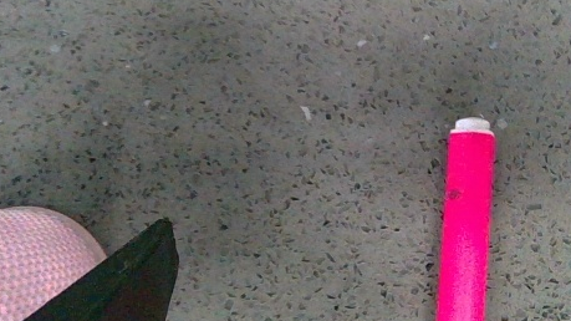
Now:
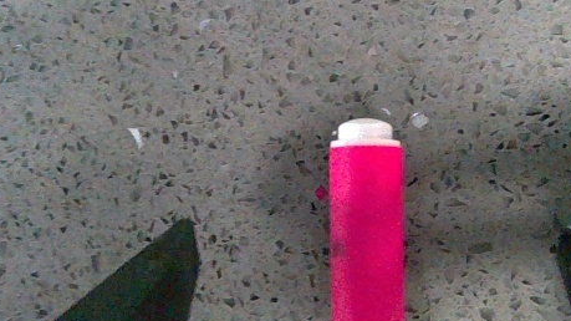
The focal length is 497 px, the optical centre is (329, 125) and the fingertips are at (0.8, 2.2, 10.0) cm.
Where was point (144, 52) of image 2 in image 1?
[317, 56]
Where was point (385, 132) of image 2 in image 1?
[485, 126]
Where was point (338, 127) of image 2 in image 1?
[456, 121]
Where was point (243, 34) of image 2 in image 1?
[389, 54]
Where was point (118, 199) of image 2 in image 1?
[289, 153]
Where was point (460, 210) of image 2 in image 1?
[523, 183]
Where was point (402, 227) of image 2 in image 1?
[491, 187]
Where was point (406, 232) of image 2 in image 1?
[490, 195]
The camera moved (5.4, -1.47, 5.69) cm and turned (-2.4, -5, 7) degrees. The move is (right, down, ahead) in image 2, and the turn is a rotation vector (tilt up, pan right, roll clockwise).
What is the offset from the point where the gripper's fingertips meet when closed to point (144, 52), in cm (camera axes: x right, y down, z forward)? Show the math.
Match in image 1: (317, 56)
Lens distortion: small
With the camera's turn undone = (317, 56) rotated by (2.4, 5, -7) degrees = (351, 34)
Shift in x = 351 - 144 = 207 px
Pixels from centre = 351 - 329 = 22 px
Depth = (focal length · move right - pixels from centre · move ahead) / shift = (497 · 5.4 - 22 · 5.69) / 207 = (2683.8 - 125.18) / 207 = 2558.62 / 207 = 12.4 cm
Right of the camera = (x - centre x) · depth / focal length = (144 - 329) · 12.4 / 497 = -4.6 cm
Down from the camera = (y - centre y) · depth / focal length = (52 - 125) · 12.4 / 497 = -1.8 cm
Offset = (right, down, depth) - fingertips = (-4.6, -1.8, 12.4) - (0.8, 2.2, 10.0) = (-5.4, -4.0, 2.4) cm
Between the fingers? no
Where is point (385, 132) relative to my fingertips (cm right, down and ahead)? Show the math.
Match in image 1: (485, 126)
Lens distortion: small
With the camera's turn undone = (485, 126) rotated by (2.4, 5, -7) degrees = (532, 83)
Shift in x = 532 - 385 = 147 px
Pixels from centre = 532 - 329 = 203 px
Depth = (focal length · move right - pixels from centre · move ahead) / shift = (497 · 5.4 - 203 · 5.69) / 147 = (2683.8 - 1155.07) / 147 = 1528.73 / 147 = 10.4 cm
Right of the camera = (x - centre x) · depth / focal length = (385 - 329) · 10.4 / 497 = 1.2 cm
Down from the camera = (y - centre y) · depth / focal length = (132 - 125) · 10.4 / 497 = 0.1 cm
Offset = (right, down, depth) - fingertips = (1.2, 0.1, 10.4) - (0.8, 2.2, 10.0) = (0.4, -2.1, 0.4) cm
Between the fingers? maybe
